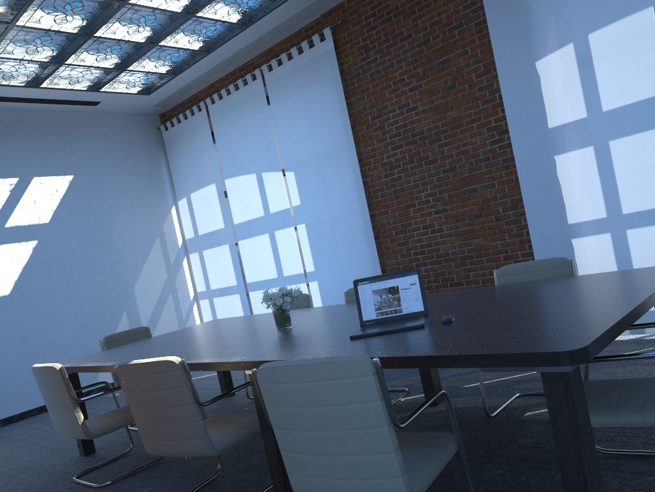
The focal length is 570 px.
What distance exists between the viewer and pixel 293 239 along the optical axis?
746 cm

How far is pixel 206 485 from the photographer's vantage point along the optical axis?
356 centimetres

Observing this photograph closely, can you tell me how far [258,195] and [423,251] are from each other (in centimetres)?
265

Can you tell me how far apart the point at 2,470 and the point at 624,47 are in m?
6.33

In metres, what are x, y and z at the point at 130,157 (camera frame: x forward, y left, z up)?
(8.71, 3.03, 1.71)

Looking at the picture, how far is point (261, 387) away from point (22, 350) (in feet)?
20.7

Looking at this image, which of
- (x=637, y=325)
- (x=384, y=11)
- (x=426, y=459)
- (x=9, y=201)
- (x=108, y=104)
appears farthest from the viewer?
(x=108, y=104)

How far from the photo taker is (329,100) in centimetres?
667

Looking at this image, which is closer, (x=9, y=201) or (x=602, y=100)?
(x=602, y=100)

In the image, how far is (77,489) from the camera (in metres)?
4.03

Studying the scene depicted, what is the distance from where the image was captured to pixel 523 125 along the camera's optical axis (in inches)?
205

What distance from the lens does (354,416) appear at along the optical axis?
77.3 inches

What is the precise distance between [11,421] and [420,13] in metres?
6.78

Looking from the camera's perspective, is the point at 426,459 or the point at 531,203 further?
the point at 531,203

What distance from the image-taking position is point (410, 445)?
94.7 inches

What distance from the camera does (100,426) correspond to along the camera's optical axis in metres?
4.04

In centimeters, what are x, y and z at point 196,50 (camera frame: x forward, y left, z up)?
(694, 160, 266)

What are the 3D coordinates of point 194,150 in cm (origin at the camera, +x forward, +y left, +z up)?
(857, 201, 178)

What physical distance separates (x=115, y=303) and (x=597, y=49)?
6.80m

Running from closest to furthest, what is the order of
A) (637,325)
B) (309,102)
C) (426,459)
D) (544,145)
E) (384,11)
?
1. (426,459)
2. (637,325)
3. (544,145)
4. (384,11)
5. (309,102)

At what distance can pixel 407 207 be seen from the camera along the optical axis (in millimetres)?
6276

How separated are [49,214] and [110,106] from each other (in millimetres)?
1824

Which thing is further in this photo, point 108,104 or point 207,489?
point 108,104
